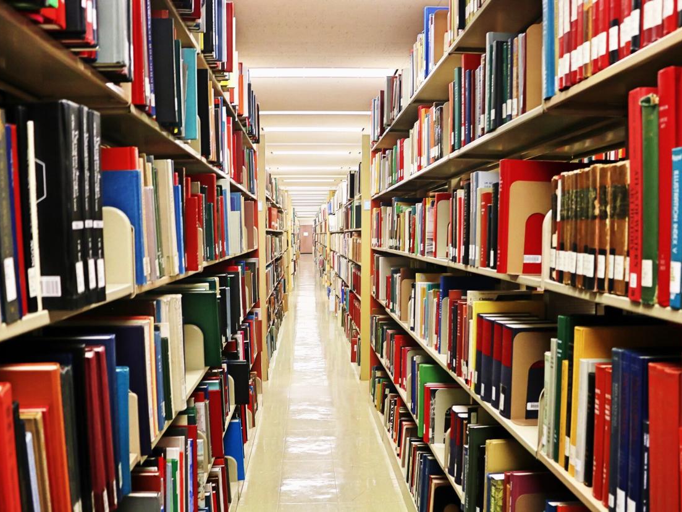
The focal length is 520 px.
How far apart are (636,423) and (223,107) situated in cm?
230

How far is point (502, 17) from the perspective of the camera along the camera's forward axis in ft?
5.60

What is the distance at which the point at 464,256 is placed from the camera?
1957 mm

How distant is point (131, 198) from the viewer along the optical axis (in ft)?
4.12

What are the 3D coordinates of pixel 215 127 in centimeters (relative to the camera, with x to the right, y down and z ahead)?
(-59, -60, 241)

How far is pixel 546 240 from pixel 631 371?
418mm

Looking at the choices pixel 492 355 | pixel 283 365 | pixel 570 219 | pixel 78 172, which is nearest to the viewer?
pixel 78 172

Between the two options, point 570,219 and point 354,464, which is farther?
point 354,464

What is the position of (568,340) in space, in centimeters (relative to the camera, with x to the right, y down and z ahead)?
(53, 20, 122)

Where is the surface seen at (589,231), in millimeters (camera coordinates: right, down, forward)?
(524, -52, 1105)

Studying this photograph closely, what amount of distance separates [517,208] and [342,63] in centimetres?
298

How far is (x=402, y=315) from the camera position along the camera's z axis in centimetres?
326

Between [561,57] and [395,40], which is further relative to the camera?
[395,40]

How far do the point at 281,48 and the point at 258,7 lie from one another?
650 mm

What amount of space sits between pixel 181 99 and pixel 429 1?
2.08 meters

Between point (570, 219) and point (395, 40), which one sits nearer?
point (570, 219)

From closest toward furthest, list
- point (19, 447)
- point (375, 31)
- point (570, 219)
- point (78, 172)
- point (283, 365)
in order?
point (19, 447), point (78, 172), point (570, 219), point (375, 31), point (283, 365)

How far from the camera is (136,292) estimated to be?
51.0 inches

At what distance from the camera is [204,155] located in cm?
220

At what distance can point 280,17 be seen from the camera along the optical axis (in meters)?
3.32

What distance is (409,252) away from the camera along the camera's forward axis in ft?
9.90

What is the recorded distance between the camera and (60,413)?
0.84 meters

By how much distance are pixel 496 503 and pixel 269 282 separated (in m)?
4.17
